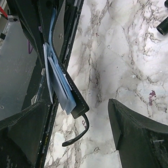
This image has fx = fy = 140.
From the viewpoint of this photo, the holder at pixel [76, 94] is 14.2 cm away.
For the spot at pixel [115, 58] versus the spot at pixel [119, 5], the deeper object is the spot at pixel [119, 5].
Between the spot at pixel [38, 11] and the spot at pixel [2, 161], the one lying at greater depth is the spot at pixel [38, 11].
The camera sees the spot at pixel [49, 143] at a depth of 31.7 cm.
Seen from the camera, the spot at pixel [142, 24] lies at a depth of 27.6 cm.
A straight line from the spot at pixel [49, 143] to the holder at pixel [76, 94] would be 22.8 cm long.
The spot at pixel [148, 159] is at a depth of 6.6 cm.
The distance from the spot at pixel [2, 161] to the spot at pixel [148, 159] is 7.6 cm.
